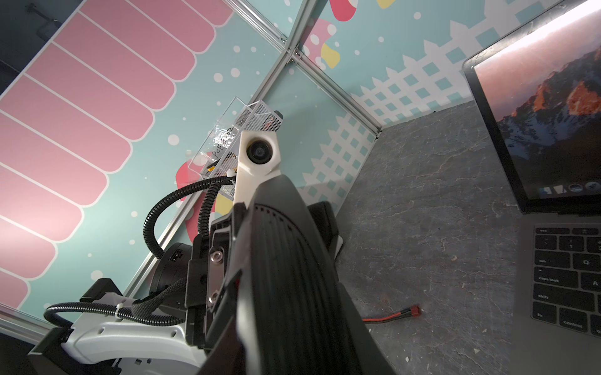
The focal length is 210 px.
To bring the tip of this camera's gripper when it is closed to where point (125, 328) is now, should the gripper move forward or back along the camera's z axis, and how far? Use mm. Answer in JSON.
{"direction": "forward", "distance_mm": 160}

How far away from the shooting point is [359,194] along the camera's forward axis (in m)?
0.657

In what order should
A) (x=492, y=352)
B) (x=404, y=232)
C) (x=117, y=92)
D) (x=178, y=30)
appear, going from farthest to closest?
(x=178, y=30), (x=117, y=92), (x=404, y=232), (x=492, y=352)

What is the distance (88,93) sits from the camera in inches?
23.07

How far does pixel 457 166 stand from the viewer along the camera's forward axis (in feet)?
1.357

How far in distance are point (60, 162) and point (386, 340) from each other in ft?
2.866

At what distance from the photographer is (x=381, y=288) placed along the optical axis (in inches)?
16.18

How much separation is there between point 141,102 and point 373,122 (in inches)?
30.72

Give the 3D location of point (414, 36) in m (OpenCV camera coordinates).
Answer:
(0.271, -0.309, 0.476)

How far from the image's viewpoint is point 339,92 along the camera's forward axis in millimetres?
771

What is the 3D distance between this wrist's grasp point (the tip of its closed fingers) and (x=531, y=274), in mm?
319

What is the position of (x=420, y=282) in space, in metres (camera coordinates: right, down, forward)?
(0.211, 0.159, 0.355)

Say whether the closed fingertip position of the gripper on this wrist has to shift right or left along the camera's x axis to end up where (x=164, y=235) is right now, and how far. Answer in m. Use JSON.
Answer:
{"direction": "left", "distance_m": 0.390}

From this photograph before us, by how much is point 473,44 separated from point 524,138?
28.3 cm

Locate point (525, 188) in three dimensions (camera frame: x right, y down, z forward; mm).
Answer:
(297, 9, 271)

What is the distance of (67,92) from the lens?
0.573 m

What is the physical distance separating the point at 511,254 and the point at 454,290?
0.084m

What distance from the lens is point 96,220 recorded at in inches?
23.40

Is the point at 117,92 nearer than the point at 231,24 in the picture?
Yes

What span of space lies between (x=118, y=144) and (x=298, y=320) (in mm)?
767

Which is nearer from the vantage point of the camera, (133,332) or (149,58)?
(133,332)

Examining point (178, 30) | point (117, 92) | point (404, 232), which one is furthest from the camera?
point (178, 30)

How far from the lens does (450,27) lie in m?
0.425

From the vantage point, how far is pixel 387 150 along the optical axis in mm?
653

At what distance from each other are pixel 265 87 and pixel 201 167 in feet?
1.046

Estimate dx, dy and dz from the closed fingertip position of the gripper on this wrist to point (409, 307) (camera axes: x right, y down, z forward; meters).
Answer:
(0.186, 0.140, 0.247)
